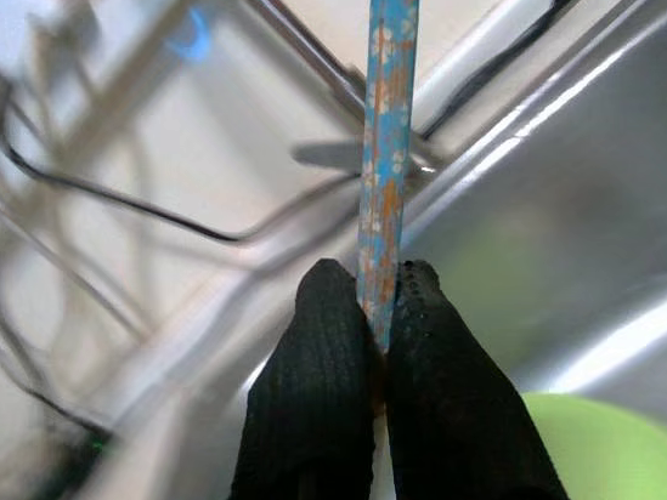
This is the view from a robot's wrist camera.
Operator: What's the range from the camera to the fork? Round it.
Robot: fork not found
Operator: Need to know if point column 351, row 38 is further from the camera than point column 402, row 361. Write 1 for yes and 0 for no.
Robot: 1
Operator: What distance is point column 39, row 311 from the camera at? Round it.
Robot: around 43 centimetres
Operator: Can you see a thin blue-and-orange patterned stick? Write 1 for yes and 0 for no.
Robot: 1
